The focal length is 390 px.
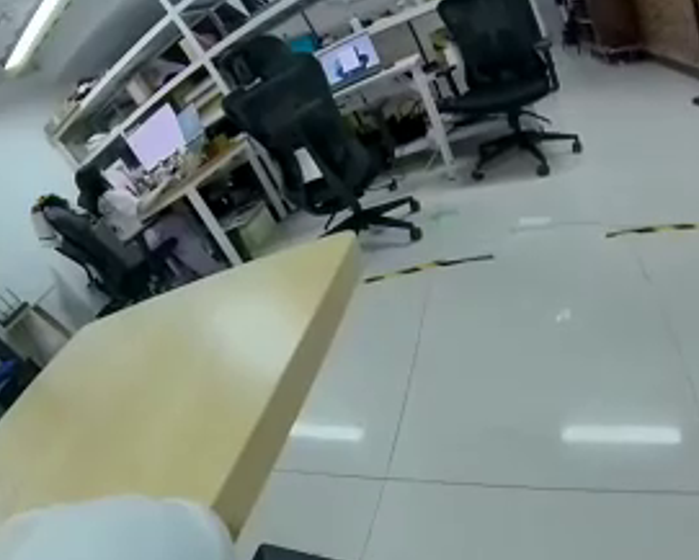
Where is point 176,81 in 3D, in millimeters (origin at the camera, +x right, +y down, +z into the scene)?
(-1220, -1632, 2907)

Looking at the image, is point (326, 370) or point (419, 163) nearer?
point (326, 370)

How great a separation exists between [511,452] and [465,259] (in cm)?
98.7

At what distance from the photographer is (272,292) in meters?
0.379

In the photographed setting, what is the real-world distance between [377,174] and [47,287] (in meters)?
2.862

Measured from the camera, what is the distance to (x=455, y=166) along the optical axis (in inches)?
109.80

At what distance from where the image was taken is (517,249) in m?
1.693

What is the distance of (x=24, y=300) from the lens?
2.570m

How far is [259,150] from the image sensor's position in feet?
10.555

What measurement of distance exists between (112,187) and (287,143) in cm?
135.1

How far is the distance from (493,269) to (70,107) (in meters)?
3.719

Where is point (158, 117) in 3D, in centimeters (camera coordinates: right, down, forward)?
(-132.7, -130.5, 278.3)

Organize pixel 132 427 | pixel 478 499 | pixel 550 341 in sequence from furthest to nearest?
1. pixel 550 341
2. pixel 478 499
3. pixel 132 427

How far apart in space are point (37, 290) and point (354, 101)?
9.595 ft

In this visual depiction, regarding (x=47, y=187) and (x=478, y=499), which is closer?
(x=478, y=499)

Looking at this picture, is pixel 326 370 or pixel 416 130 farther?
pixel 416 130

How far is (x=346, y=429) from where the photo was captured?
115.7 cm

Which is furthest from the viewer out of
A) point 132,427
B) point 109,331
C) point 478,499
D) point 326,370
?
point 326,370

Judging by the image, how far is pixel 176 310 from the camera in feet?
1.527

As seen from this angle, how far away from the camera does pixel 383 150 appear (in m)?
2.057

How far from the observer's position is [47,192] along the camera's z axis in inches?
121.57

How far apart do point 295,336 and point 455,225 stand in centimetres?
189.9

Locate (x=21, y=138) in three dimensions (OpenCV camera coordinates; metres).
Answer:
(-2.895, -1.614, 2.988)
